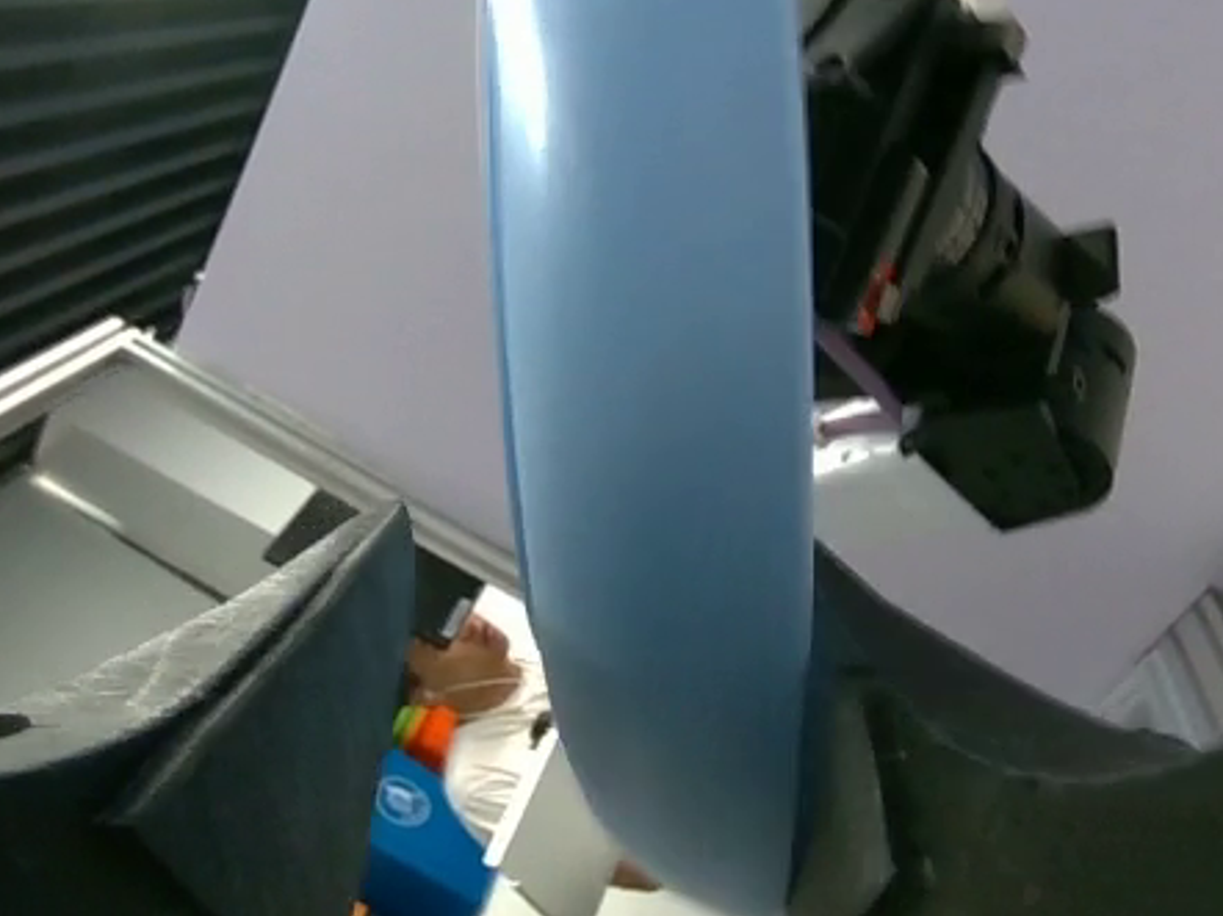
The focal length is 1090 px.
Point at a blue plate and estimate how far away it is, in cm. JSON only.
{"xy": [643, 78], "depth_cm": 9.3}
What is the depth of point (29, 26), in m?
2.798
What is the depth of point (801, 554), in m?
0.100
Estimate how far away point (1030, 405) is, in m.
0.377
